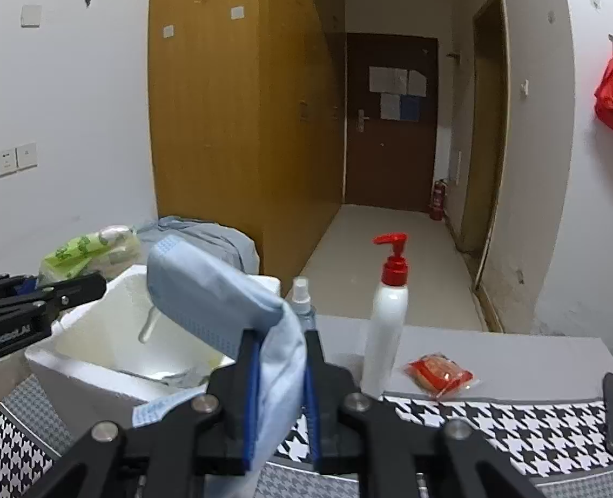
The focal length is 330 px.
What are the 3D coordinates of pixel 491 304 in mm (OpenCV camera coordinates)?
(1099, 319, 1723)

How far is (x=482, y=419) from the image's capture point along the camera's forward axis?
322 mm

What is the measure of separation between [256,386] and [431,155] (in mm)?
3841

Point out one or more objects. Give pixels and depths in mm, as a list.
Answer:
- soft blue face mask (220, 302): 121 mm
- red-capped pump bottle (386, 318): 328 mm

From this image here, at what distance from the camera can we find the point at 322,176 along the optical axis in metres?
2.675

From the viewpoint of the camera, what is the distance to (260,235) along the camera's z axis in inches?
58.95

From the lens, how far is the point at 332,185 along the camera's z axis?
10.344 feet

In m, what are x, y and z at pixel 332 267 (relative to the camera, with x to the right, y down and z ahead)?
(0.189, 0.131, 2.409)

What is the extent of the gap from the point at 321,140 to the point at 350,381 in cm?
256.6

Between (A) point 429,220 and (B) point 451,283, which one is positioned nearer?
(B) point 451,283

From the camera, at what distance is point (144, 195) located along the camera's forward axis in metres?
1.471

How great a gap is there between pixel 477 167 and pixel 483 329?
4.566 feet

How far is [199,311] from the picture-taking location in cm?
12.9

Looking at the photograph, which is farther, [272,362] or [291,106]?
[291,106]

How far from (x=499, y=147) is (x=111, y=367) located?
2811 millimetres

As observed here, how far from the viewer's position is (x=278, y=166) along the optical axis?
1.602m

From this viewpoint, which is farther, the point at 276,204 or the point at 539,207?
the point at 276,204

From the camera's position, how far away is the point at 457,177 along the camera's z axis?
9.666 ft
